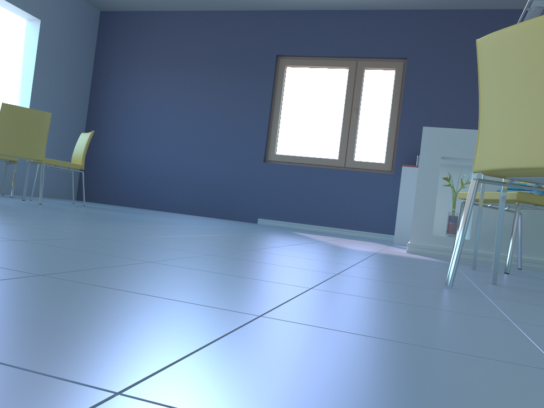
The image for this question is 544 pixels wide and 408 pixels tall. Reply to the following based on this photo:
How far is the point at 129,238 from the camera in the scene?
68.4 inches

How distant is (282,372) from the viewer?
473 millimetres

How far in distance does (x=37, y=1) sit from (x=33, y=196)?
218cm

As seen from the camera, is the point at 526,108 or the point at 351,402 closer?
the point at 351,402

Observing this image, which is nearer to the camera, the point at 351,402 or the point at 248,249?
the point at 351,402

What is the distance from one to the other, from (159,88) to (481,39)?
5278mm

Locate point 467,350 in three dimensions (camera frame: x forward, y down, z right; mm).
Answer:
(654, 194, 257)

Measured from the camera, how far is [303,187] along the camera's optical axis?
557 centimetres

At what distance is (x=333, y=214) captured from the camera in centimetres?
546

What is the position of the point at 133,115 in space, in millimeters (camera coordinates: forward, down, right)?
(6243, -1125, -1756)

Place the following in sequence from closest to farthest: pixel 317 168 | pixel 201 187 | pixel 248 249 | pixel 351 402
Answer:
pixel 351 402 → pixel 248 249 → pixel 317 168 → pixel 201 187

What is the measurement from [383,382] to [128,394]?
241 millimetres

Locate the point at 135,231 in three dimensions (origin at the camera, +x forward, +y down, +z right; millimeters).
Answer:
(2103, 118, -579)

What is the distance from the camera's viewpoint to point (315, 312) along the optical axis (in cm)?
79

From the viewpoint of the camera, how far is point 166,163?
6.07 metres

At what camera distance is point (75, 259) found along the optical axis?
1059 mm

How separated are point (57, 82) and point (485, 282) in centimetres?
559

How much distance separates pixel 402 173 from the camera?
469 cm

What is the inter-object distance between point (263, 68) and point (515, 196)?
159 inches

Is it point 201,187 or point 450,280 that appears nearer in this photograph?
point 450,280

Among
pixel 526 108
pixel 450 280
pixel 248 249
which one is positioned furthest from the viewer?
pixel 248 249

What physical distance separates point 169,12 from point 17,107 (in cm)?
316

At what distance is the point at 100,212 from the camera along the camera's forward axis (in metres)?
3.67
